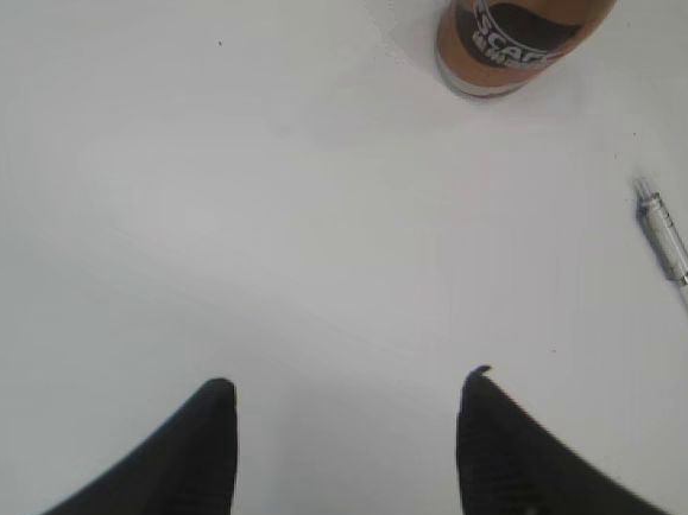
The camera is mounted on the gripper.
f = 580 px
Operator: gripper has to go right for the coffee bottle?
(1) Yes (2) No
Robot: (1)
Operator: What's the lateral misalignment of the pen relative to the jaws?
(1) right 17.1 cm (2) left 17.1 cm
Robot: (1)
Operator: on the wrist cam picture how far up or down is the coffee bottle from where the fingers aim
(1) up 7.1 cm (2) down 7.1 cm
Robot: (1)
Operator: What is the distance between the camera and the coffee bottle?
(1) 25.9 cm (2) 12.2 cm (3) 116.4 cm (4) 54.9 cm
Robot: (1)
